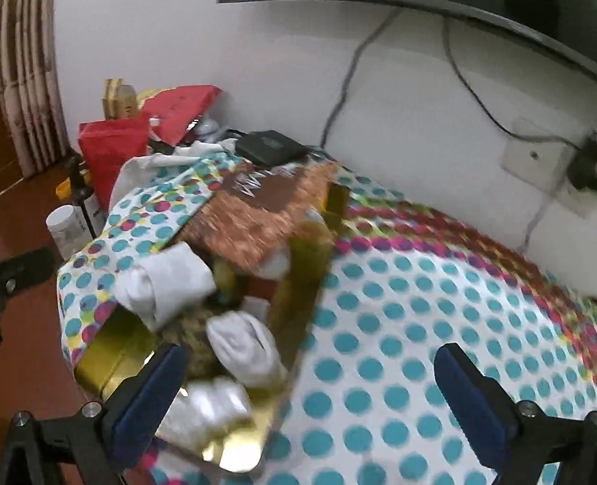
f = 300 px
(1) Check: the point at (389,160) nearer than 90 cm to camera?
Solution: Yes.
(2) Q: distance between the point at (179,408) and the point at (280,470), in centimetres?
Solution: 9.0 cm.
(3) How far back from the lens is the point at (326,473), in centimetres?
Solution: 17.3 cm.
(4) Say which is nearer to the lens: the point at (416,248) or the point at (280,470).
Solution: The point at (280,470).
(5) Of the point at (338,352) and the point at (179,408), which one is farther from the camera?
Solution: The point at (338,352).
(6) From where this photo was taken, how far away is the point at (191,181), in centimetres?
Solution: 46.2 cm.
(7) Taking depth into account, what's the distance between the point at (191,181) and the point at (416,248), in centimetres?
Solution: 36.4 cm.
